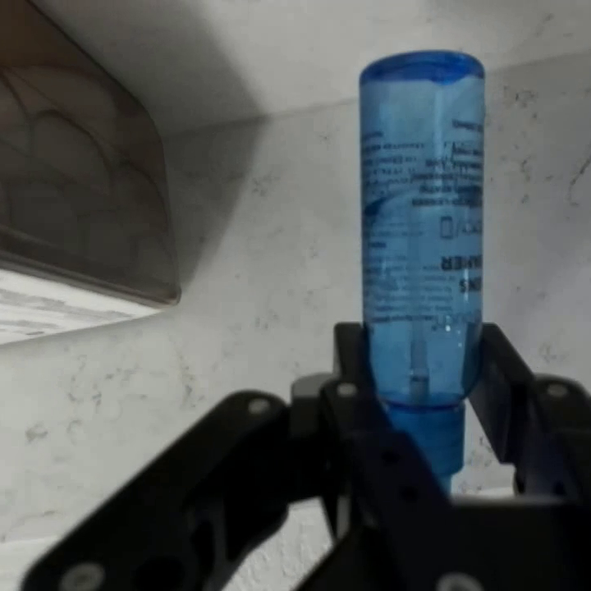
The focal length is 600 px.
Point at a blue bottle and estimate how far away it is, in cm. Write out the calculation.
Position in the image: (421, 230)
Endpoints: (362, 271), (482, 271)
Span in the image = 482 - 362 = 120 px
Real span ≈ 3.0 cm
Distance from the camera = focal length * real span / span in the image = 600 * 3.0 / 120 = 15.0 cm
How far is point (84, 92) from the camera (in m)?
0.180
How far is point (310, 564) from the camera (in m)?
0.222
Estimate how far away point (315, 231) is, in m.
0.238
